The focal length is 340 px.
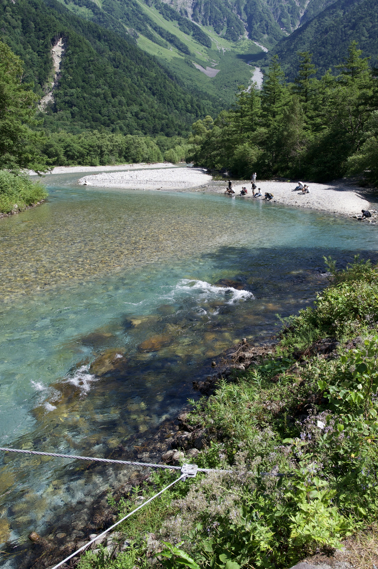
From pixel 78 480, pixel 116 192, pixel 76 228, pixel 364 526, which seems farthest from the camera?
pixel 116 192

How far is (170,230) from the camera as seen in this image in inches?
789

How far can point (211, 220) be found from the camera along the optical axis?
76.3ft

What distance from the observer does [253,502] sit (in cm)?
270

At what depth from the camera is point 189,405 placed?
5.91m

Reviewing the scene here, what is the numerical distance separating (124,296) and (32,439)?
18.5ft

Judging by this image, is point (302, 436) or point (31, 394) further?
point (31, 394)

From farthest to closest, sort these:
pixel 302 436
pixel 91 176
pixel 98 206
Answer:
pixel 91 176 → pixel 98 206 → pixel 302 436

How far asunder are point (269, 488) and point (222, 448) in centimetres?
130

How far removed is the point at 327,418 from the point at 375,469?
87 centimetres

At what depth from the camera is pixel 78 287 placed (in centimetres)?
1126

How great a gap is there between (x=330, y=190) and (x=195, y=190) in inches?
653

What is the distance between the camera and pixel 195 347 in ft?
25.9

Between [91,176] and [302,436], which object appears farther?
[91,176]

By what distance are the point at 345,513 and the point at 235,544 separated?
85 centimetres

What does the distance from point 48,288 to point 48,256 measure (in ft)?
12.9

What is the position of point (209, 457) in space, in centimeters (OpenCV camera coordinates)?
(25, 202, 408)

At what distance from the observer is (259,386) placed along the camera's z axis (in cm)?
511

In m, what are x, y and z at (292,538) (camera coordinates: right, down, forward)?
(0.73, 1.78, 2.45)

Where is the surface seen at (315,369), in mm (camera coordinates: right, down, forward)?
(1663, 1113, 4450)

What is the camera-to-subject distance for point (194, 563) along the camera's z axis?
224 cm

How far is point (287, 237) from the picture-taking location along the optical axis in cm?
1832

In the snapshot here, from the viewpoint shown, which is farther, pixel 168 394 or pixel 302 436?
pixel 168 394
